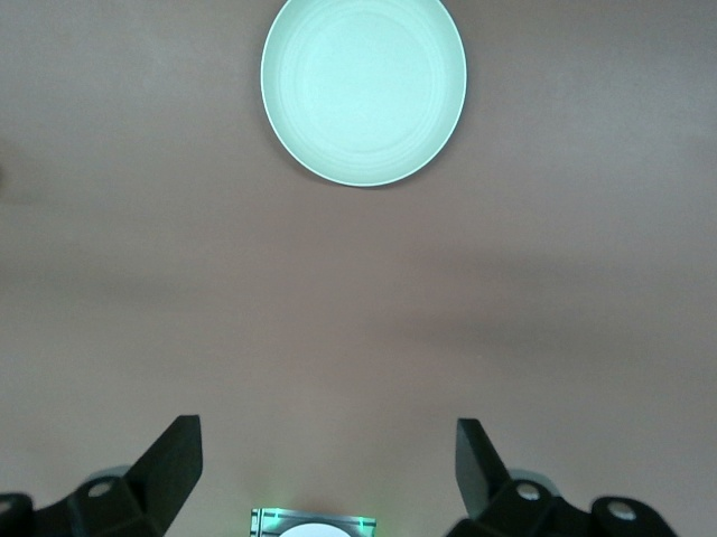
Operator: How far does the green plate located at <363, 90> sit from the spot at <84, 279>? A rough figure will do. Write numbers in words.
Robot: forty-three centimetres
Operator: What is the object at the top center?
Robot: It is a round, pale green plate.
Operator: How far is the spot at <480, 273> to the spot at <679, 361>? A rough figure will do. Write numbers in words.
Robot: thirty-two centimetres
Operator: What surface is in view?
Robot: A plain, smooth grayish-brown surface.
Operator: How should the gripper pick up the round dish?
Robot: Grip it gently by its rim and keep it level while lifting.
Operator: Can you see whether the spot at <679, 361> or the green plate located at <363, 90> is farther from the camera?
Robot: the spot at <679, 361>
